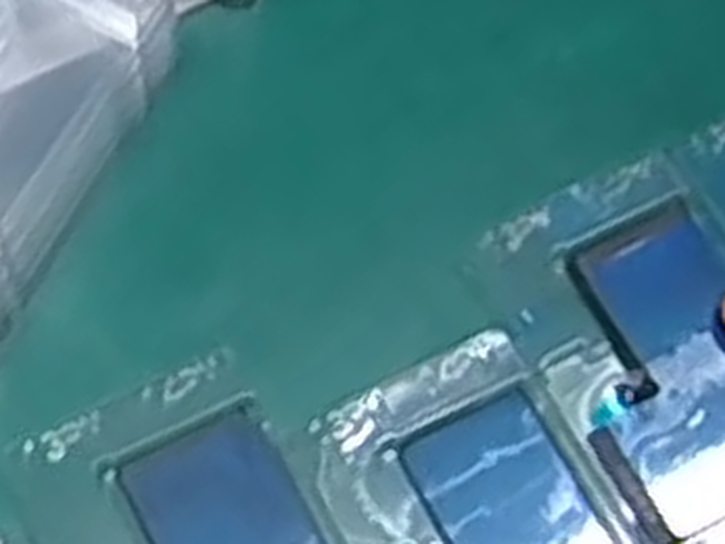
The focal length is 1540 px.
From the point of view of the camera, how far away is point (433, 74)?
0.501 metres

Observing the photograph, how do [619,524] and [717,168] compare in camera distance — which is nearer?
[619,524]

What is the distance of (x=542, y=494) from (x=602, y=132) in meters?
0.121

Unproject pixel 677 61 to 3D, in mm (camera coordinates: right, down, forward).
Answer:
(102, -67, 505)

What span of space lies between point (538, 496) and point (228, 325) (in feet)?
0.338

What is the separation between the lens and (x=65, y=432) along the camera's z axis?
1.402ft

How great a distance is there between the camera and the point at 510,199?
1.570 ft

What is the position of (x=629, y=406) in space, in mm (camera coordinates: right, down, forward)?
(79, 40, 454)

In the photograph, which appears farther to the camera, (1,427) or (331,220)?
(331,220)

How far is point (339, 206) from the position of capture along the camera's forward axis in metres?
0.480

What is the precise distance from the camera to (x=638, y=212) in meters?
0.476

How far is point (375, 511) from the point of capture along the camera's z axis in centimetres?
43.0

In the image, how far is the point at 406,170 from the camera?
48.6 cm

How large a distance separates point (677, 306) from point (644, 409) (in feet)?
0.110

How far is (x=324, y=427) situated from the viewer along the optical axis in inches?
17.23

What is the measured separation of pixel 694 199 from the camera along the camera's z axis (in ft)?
1.568

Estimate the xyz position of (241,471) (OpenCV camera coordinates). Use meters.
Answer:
(-0.034, 0.056, 0.430)

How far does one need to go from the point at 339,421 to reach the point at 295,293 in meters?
0.045

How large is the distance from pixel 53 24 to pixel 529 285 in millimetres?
163

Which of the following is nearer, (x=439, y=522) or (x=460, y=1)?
(x=439, y=522)

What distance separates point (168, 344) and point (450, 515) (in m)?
0.095
